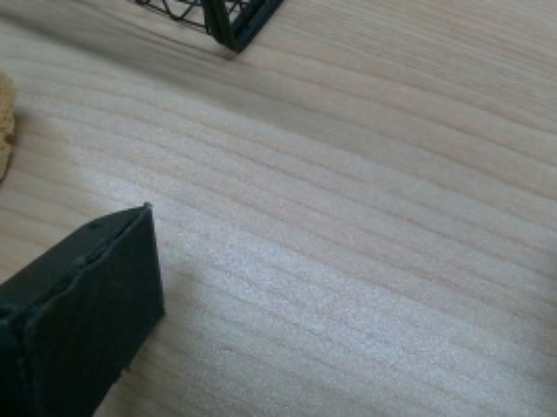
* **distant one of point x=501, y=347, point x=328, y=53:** point x=328, y=53
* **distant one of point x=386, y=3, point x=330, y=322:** point x=386, y=3
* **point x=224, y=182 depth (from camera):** 112 millimetres
